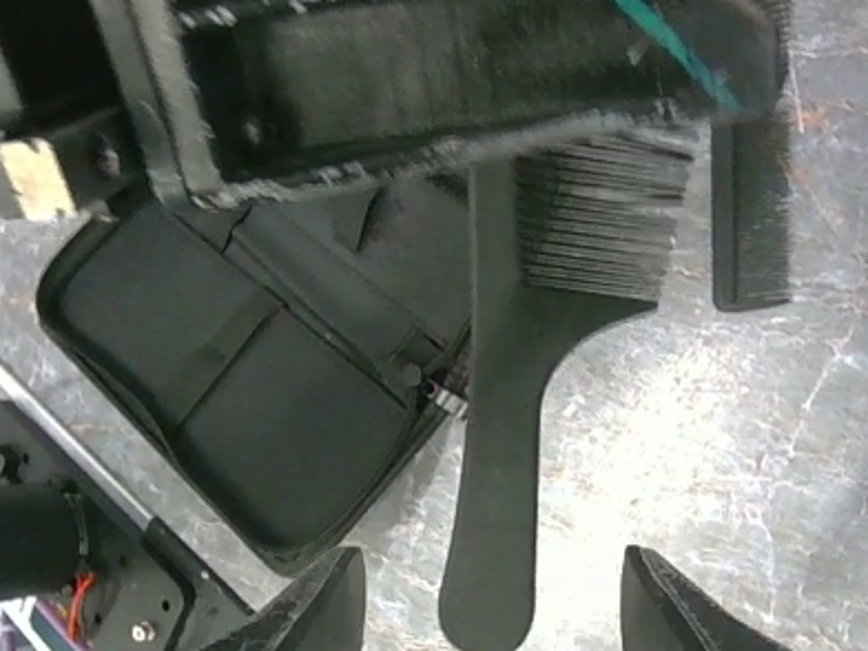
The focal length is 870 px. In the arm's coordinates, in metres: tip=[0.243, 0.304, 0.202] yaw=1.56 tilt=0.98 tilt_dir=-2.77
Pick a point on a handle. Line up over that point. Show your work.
Handle: at (492, 494)
Spot straight below the gripper: (496, 567)
Offset right in the picture ~ 0.002 m
Offset up in the picture ~ 0.012 m
Picture right, in the arm's axes = (cos(yaw), sin(yaw)) = (cos(1.56), sin(1.56)) = (0.011, 1.000)
Picture up, in the arm's axes = (-sin(yaw), cos(yaw)) = (-1.000, 0.011)
Move = offset right * picture right + offset up * picture up = 0.002 * (0.011, 1.000) + 0.012 * (-1.000, 0.011) = (-0.012, 0.002) m
New position = tip + move = (0.243, 0.304) + (-0.012, 0.002) = (0.231, 0.306) m
Distance to move = sqrt((-0.012)**2 + 0.002**2) = 0.012 m
Already lined up (within 0.02 m)? 0.012 < 0.02, so yes
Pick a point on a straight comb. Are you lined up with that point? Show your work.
Straight comb: at (753, 105)
Spot straight below the gripper: (496, 567)
Offset right in the picture ~ 0.046 m
Offset up in the picture ~ 0.069 m
Picture right, in the arm's axes = (cos(yaw), sin(yaw)) = (cos(1.56), sin(1.56)) = (0.011, 1.000)
Picture up, in the arm's axes = (-sin(yaw), cos(yaw)) = (-1.000, 0.011)
Move = offset right * picture right + offset up * picture up = 0.046 * (0.011, 1.000) + 0.069 * (-1.000, 0.011) = (-0.068, 0.047) m
New position = tip + move = (0.243, 0.304) + (-0.068, 0.047) = (0.175, 0.351) m
Distance to move = sqrt((-0.068)**2 + 0.047**2) = 0.083 m
Lined up (within 0.02 m)? 0.083 >= 0.02, so no
